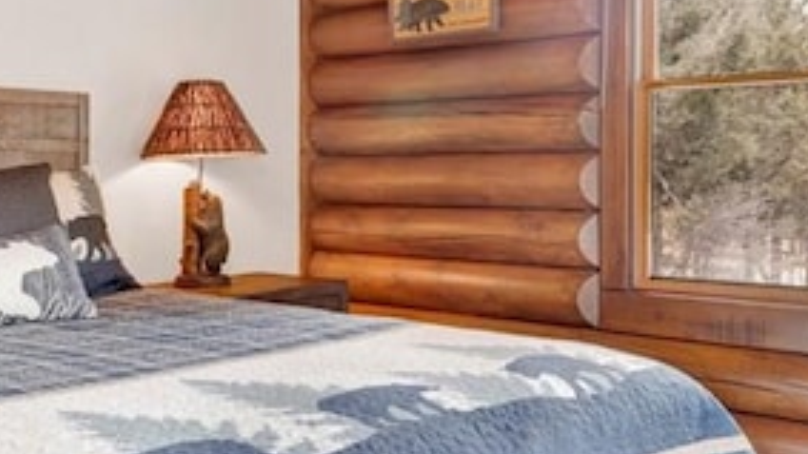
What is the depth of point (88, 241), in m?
3.12
